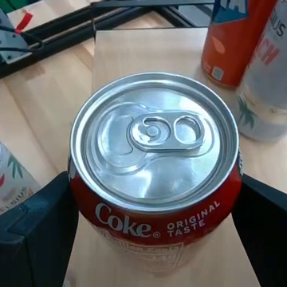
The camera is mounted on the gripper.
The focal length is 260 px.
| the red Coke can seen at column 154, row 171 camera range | 0.081 meters |
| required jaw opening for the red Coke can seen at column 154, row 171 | 0.062 meters |
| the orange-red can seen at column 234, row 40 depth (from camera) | 0.208 meters |
